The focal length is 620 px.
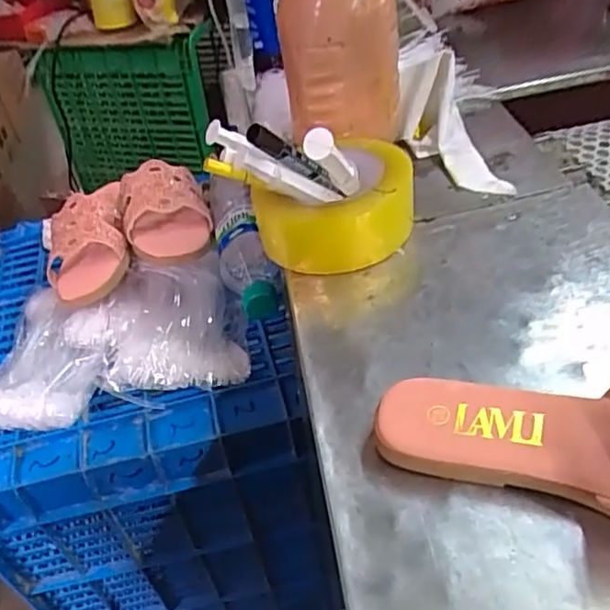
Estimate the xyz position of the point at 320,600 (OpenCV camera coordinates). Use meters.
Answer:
(0.018, 0.354, 0.701)

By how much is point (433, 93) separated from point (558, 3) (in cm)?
35.9

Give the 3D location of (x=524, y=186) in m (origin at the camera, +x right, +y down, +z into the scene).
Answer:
(0.171, -0.088, 0.524)

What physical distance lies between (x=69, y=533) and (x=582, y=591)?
449 mm

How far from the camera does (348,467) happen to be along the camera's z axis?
343mm

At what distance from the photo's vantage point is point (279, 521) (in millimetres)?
591

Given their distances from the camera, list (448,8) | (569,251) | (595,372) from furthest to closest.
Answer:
(448,8) → (569,251) → (595,372)

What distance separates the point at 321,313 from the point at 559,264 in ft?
0.54

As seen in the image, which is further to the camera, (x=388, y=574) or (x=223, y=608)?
(x=223, y=608)

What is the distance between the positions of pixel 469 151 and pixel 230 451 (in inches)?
12.96

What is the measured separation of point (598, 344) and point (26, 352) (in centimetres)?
49.4

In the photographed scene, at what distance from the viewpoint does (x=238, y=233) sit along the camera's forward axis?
0.62m

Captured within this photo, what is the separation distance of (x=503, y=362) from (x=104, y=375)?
1.122 feet

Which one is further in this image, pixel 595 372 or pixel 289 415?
pixel 289 415

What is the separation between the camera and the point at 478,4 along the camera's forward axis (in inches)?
32.14

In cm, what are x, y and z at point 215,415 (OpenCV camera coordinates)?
(-7.9, 9.9, 53.1)

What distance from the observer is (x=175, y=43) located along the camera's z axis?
129.3 centimetres

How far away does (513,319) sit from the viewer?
408 mm

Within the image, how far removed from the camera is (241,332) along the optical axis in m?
0.59

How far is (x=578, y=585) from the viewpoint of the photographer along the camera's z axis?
274 millimetres

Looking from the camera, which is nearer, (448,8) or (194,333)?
(194,333)

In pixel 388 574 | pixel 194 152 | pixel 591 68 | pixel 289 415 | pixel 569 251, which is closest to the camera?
pixel 388 574

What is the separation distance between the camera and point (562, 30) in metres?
0.86
